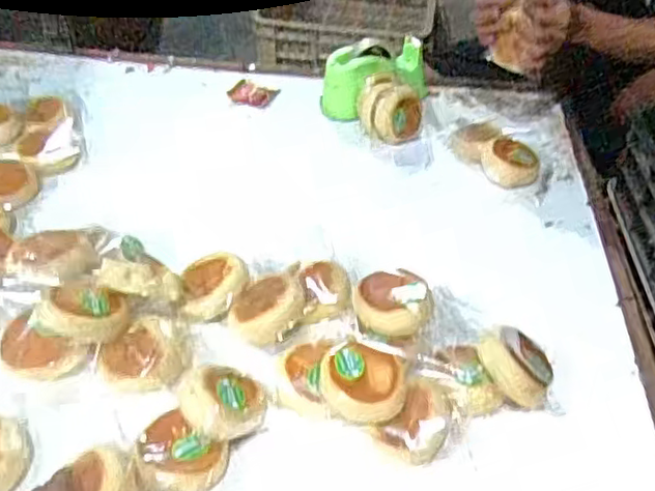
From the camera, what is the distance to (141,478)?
633 mm

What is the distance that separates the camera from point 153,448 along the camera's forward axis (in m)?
0.65

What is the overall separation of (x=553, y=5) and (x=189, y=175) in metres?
0.67

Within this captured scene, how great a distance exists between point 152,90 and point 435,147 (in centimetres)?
54.9

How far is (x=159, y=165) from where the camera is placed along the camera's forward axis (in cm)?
111.7

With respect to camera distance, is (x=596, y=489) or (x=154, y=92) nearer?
(x=596, y=489)

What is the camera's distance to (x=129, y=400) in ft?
2.36

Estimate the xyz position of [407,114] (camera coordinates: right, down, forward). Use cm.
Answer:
(13.8, -22.5, 111.4)

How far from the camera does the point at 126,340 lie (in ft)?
2.44

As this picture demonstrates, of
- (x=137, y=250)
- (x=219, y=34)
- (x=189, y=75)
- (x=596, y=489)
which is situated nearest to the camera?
(x=596, y=489)

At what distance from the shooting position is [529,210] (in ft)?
3.25

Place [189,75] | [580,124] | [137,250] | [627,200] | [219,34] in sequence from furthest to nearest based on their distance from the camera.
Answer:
[219,34] → [189,75] → [580,124] → [627,200] → [137,250]

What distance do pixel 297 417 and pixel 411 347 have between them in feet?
0.48

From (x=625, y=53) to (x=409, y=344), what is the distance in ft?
2.53

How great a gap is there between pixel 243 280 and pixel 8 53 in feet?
3.05

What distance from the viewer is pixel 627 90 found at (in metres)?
1.13

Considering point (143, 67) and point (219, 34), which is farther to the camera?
point (219, 34)

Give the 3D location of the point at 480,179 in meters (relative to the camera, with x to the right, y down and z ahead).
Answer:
(0.248, -0.107, 1.047)

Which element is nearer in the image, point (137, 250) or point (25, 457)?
point (25, 457)

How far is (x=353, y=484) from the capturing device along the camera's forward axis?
0.65m

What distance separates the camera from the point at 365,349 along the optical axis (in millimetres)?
693

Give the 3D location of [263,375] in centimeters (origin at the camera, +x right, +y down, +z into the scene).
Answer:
(-7.0, 14.5, 73.2)

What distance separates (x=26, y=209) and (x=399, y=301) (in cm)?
57.7
